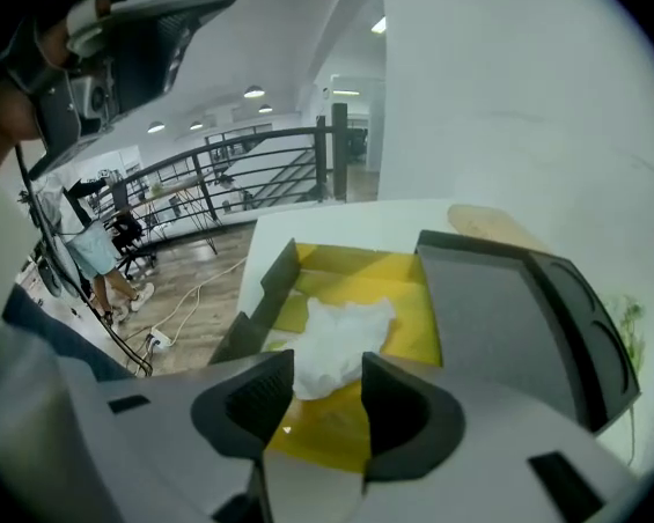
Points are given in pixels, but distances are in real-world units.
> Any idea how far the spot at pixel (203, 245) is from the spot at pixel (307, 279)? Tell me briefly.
About 198.4 cm.
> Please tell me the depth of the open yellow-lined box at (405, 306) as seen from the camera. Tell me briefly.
It's 18.2 cm away.
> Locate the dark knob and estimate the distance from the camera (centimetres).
I can't find the dark knob in this picture.
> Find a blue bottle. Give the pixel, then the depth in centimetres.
I don't see any blue bottle in this image.
